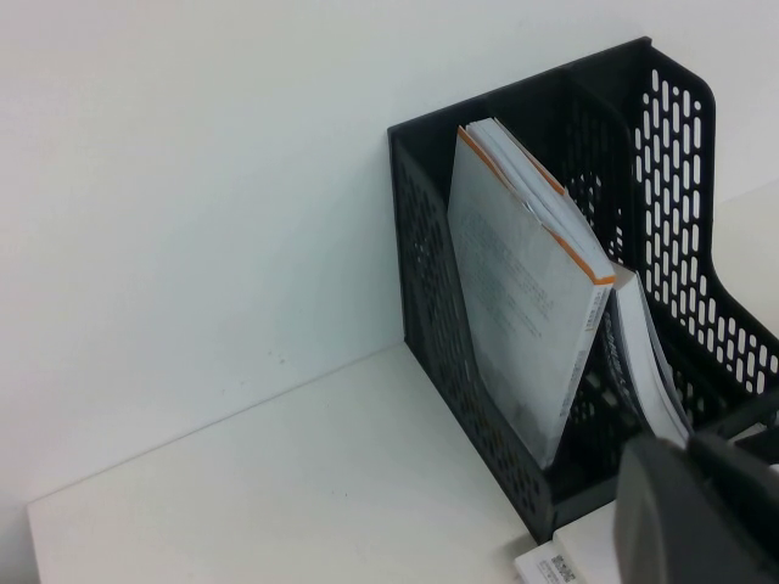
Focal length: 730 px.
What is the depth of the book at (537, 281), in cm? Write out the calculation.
True size ≈ 23.3 cm
Opposite edges: (507, 130), (566, 420)
Size in pixels = √((566 - 507)² + (420 - 130)²) = 296 px
Distance = focal length · true size / size in pixels = 730 · 23.3 / 296 = 57.5 cm
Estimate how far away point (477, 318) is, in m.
0.663
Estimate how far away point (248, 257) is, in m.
0.614
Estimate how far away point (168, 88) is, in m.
0.489
